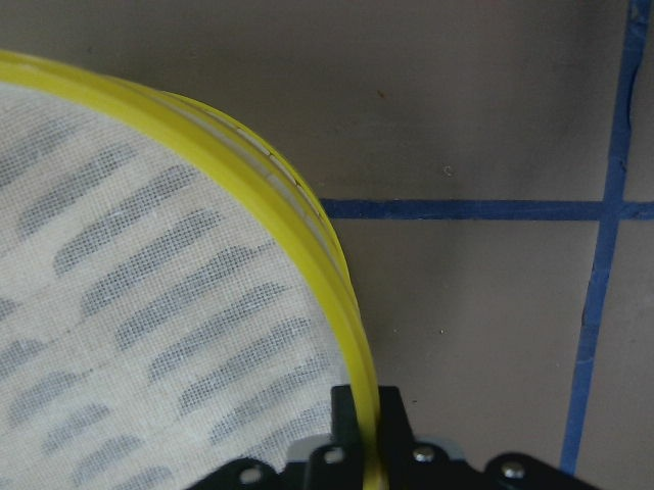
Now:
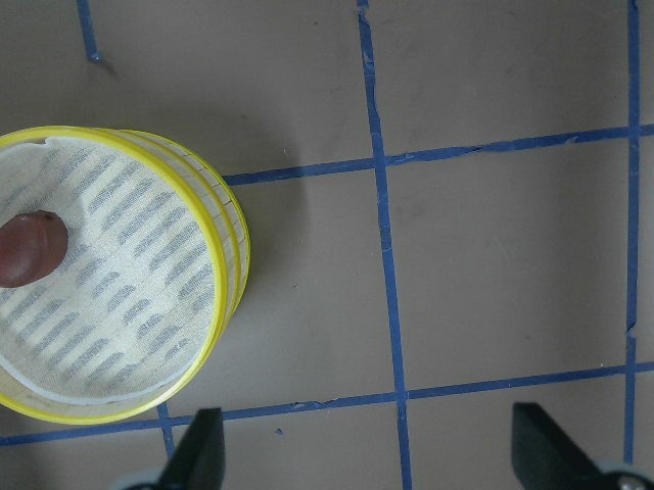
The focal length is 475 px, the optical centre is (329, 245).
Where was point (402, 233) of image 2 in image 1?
[617, 337]
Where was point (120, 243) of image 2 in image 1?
[121, 346]
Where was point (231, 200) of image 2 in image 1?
[337, 248]
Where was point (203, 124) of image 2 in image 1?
[303, 95]
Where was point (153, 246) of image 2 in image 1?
[196, 361]
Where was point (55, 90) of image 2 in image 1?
out of view
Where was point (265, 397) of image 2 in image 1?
out of view
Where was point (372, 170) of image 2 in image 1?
[594, 224]
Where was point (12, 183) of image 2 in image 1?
out of view
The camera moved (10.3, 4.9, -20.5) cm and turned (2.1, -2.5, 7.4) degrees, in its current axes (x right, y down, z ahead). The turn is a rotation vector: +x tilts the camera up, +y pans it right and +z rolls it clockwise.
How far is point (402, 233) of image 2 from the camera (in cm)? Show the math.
Same point in image 1: (617, 337)
Lens distortion: small
Without the rotation = (617, 337) rotated by (-2.1, 2.5, -7.4) degrees = (659, 317)
Parallax in x = 659 - 402 = 257 px
Pixels from centre = 659 - 329 = 330 px
Depth = (focal length * move right - pixels from centre * move ahead) / parallax = (475 * 10.3 - 330 * (-20.5)) / 257 = (4892.5 - (-6765)) / 257 = 11657.5 / 257 = 45.4 cm
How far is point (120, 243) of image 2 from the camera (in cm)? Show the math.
Same point in image 1: (121, 346)
Lens distortion: small
Without the rotation = (121, 346) rotated by (-2.1, 2.5, -7.4) degrees = (159, 387)
Parallax in y = 387 - 243 = 144 px
Pixels from centre = 387 - 245 = 142 px
Depth = (focal length * move down - pixels from centre * move ahead) / parallax = (475 * 4.9 - 142 * (-20.5)) / 144 = (2327.5 - (-2911)) / 144 = 5238.5 / 144 = 36.4 cm
